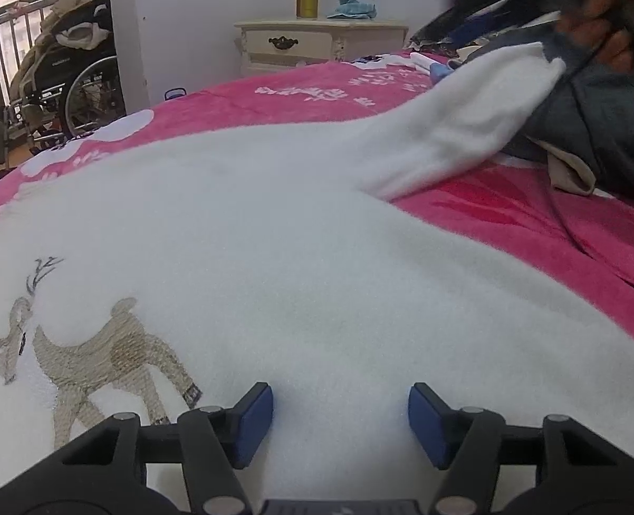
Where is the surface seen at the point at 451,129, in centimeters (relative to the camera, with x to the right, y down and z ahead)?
(13.0, -12.9, 36.0)

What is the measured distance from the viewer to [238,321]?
192 mm

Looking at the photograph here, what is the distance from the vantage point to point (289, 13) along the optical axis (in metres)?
1.50

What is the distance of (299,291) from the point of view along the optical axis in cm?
20.8

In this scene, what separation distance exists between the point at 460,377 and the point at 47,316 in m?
0.23

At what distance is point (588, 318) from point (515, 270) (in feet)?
0.17

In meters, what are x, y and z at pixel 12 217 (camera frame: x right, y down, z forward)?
(-0.283, -0.046, 0.285)

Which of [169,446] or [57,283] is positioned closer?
[169,446]

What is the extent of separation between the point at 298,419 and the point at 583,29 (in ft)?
1.12

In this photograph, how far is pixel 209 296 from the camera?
0.675ft

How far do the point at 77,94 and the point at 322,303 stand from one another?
1.89 m

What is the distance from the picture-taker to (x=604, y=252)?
25.6 centimetres

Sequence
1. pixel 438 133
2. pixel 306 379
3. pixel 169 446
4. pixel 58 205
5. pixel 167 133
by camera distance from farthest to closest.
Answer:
pixel 167 133, pixel 438 133, pixel 58 205, pixel 306 379, pixel 169 446

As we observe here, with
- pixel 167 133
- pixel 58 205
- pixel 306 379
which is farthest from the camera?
pixel 167 133

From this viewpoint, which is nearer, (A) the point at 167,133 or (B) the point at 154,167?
(B) the point at 154,167

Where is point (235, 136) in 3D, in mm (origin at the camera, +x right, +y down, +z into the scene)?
(-81, -121, 372)

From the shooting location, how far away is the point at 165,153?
345 mm

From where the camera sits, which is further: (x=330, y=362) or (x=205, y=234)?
(x=205, y=234)

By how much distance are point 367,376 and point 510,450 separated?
0.09 metres

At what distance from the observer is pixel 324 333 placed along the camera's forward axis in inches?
7.29

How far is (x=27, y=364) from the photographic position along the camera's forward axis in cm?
16.8

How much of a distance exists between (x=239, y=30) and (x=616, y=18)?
1584 mm

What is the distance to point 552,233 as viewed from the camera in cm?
27.4
